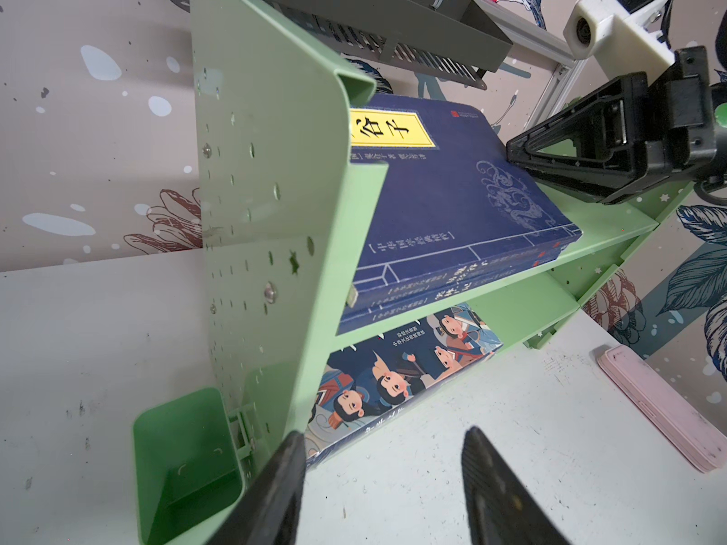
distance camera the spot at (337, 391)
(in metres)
0.243m
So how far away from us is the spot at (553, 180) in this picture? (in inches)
9.2in
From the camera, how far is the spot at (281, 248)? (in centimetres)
11.8cm
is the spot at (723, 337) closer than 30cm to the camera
No
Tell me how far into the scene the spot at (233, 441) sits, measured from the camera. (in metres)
0.243m
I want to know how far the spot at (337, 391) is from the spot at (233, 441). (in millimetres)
86mm
